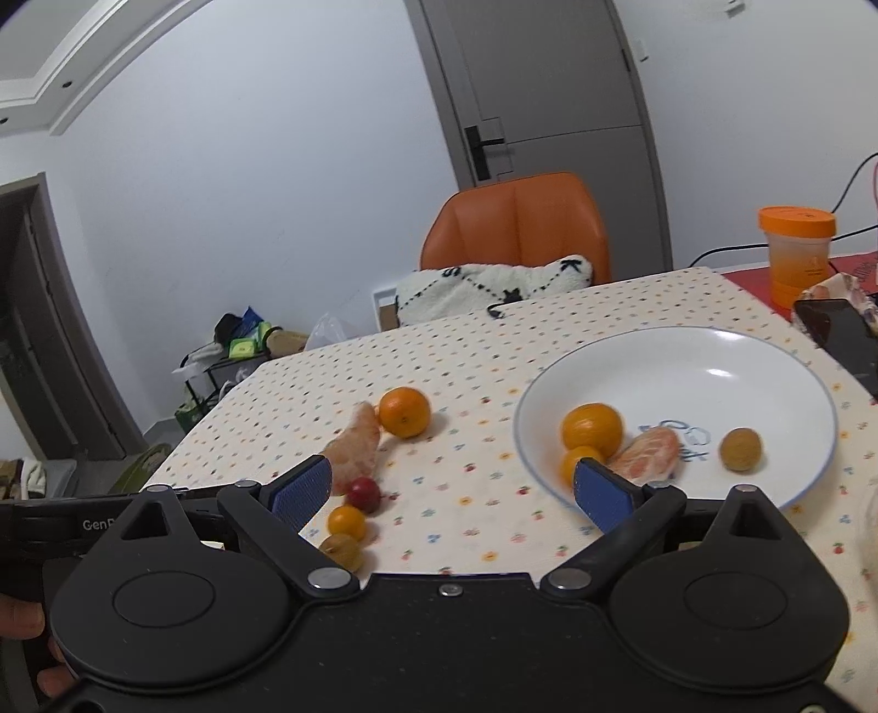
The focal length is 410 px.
the white plate seen at (702, 382) distance from viewpoint: 0.267 m
nearest pick (the orange seen at (404, 409), the red fruit seen at (364, 493)): the red fruit
real distance the white plate seen at (702, 382) to the orange seen at (404, 409): 0.232 m
